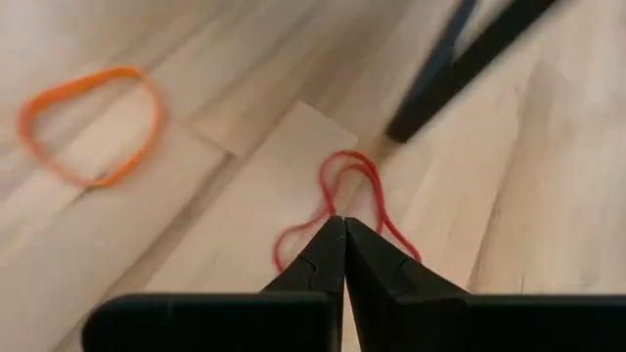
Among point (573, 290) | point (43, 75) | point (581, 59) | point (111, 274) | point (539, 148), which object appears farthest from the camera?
point (581, 59)

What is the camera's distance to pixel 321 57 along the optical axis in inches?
7.89

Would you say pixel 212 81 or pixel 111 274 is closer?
pixel 111 274

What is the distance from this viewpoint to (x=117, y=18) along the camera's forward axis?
0.174 meters

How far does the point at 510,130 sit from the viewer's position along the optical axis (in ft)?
0.721

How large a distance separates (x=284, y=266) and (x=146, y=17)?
0.159 metres

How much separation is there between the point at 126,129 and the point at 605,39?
1.327 feet

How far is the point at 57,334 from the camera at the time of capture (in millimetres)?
120

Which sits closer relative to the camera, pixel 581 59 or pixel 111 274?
pixel 111 274

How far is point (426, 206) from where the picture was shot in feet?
0.594

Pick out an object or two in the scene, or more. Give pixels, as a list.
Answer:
- orange rubber band (90, 127)
- red rubber band (378, 189)

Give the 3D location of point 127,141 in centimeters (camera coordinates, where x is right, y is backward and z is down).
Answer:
(-9.1, -15.2, -1.8)

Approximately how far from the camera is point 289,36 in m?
0.200

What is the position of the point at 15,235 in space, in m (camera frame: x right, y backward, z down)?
(-0.122, -0.127, 0.023)

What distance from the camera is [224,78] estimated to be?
0.582 ft

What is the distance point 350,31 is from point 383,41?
0.97 inches

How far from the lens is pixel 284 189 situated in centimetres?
16.3

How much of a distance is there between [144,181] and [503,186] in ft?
0.678
